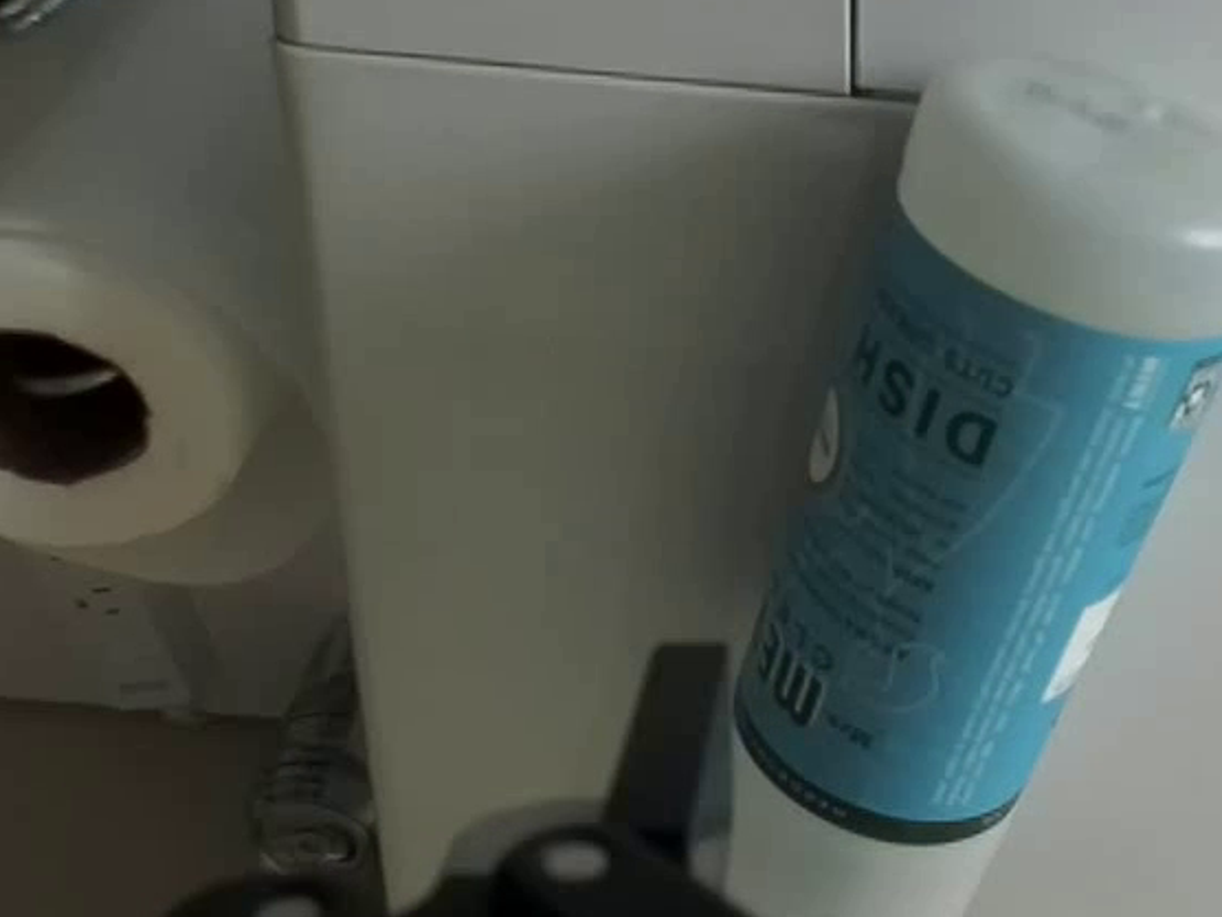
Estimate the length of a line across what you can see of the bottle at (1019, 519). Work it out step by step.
Actual size ≈ 5.9 cm
Opposite edges: (810, 448), (1137, 559)
Size in the image = √((1137 - 810)² + (559 - 448)²) = 345 px
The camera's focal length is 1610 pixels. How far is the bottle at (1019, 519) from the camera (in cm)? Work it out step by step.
Depth = focal length × actual size / size in the image = 1610 × 5.9 / 345 = 27.5 cm
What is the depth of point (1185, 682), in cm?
35.6
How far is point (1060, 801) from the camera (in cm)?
38.2
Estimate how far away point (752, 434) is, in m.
0.322
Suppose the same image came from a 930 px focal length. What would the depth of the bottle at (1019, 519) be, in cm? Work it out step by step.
Depth = focal length × actual size / size in the image = 930 × 5.9 / 345 = 15.9 cm
